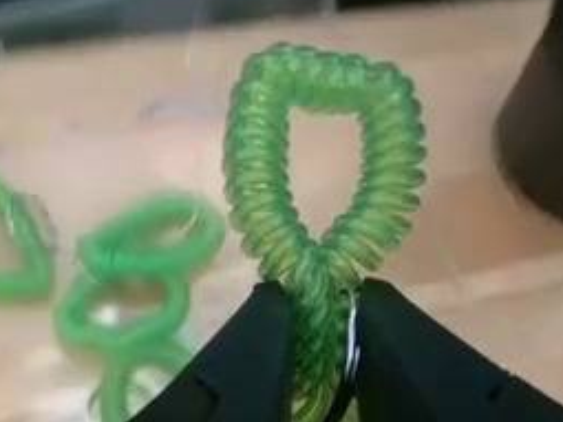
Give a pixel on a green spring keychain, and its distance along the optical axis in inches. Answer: (325, 169), 13.7 in
